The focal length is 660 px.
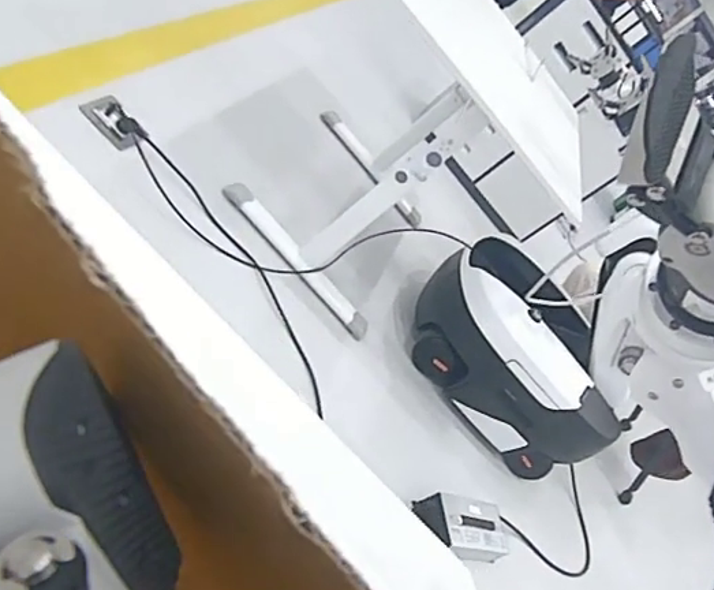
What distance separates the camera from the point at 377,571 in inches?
20.36

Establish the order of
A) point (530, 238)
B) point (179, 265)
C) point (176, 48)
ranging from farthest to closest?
point (530, 238) → point (176, 48) → point (179, 265)

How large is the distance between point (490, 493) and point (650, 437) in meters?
0.79

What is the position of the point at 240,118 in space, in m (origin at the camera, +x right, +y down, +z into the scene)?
(-0.330, -0.507, 1.968)

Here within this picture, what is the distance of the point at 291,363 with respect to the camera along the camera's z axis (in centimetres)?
156.1

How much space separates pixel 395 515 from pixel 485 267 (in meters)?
1.44

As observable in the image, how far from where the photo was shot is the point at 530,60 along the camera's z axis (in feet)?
6.13

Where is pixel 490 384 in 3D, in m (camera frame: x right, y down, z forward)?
(0.372, 0.247, 1.773)

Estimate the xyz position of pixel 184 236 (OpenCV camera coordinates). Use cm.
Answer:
(-38.8, -13.0, 154.0)

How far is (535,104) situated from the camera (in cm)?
166.1

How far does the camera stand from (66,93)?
1.51 m

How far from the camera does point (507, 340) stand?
5.711 ft

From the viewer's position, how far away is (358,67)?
9.194 ft

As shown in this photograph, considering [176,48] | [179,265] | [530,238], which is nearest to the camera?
[179,265]

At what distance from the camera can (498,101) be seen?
55.55 inches

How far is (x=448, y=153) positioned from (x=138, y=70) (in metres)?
0.85

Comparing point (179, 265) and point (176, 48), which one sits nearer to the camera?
point (179, 265)

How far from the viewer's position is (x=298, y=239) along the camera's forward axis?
1857 mm

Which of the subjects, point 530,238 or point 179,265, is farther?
point 530,238

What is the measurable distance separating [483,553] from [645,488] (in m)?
1.35

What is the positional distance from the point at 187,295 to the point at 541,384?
4.610ft

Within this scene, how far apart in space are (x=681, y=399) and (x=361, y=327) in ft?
4.74
